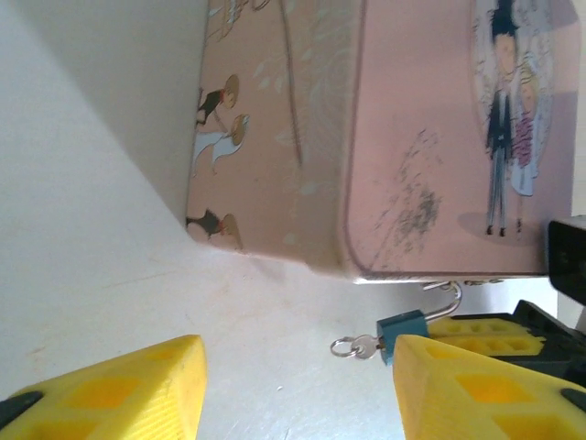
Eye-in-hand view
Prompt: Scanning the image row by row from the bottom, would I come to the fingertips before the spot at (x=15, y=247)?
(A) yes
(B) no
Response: (A)

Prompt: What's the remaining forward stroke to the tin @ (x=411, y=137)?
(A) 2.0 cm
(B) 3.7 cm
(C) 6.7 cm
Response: (B)

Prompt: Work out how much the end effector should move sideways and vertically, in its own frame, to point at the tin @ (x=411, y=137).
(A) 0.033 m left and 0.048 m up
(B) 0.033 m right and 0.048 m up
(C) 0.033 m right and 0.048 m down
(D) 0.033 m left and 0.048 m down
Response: (B)

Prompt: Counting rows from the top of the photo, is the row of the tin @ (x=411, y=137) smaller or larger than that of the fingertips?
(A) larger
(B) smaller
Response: (B)

